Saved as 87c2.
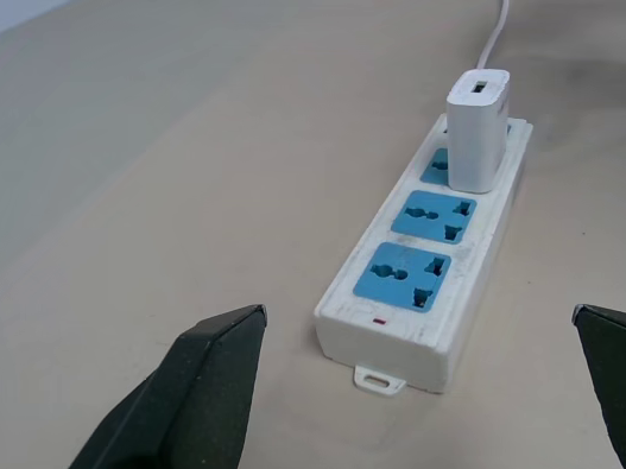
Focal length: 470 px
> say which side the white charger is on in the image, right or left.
right
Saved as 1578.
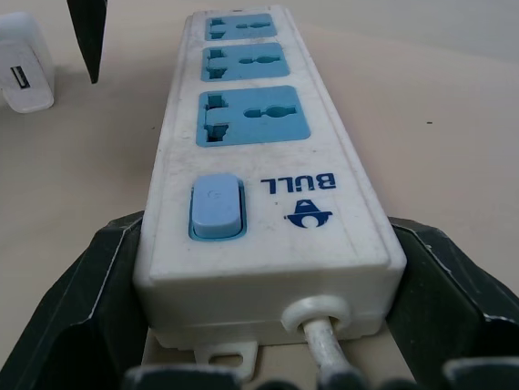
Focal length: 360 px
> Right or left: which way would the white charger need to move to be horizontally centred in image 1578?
right
